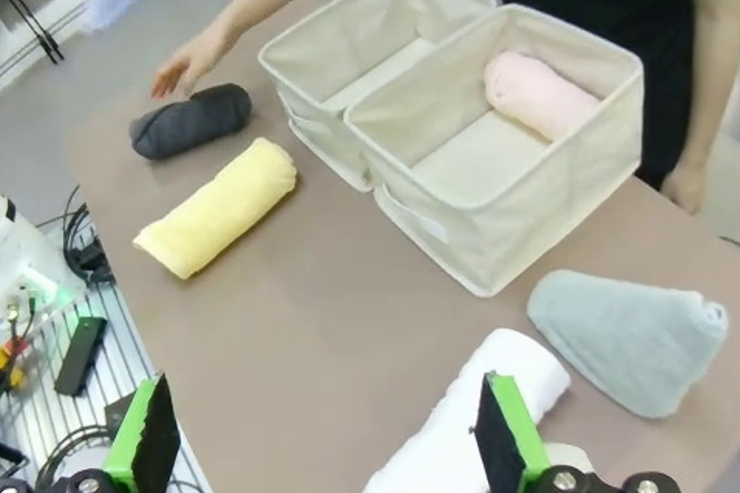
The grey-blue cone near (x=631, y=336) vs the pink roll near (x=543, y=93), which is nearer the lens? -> grey-blue cone
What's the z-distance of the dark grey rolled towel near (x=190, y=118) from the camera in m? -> 0.867
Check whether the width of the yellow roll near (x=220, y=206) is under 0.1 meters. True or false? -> true
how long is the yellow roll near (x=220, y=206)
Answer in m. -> 0.217
